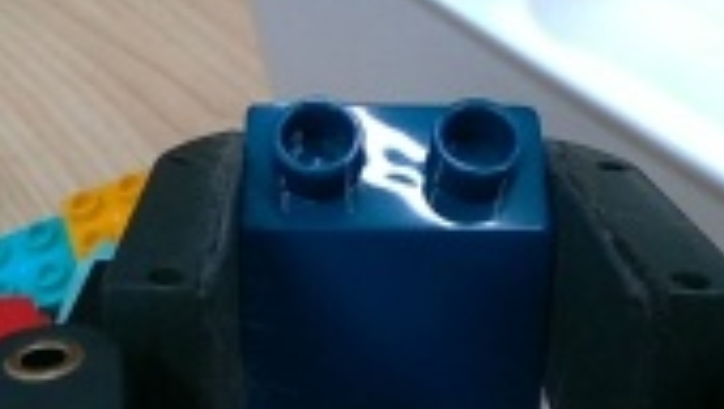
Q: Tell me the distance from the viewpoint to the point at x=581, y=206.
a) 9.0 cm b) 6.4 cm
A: a
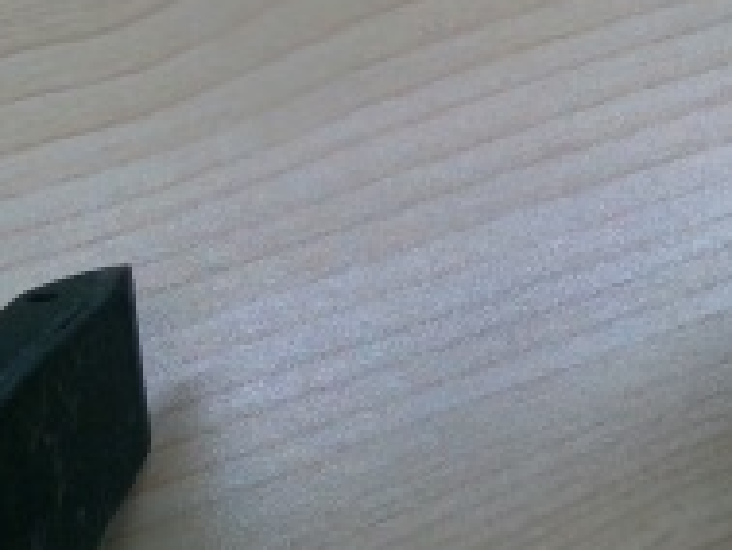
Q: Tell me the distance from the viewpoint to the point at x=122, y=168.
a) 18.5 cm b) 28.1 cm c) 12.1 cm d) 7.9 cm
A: c
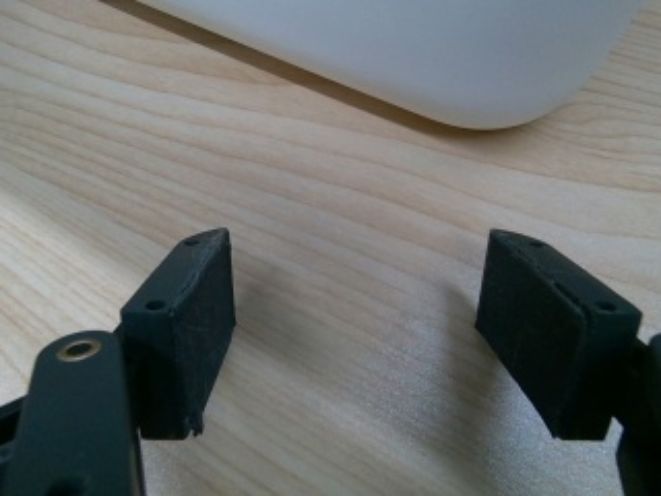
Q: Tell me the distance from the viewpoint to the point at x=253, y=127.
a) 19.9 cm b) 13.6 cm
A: b
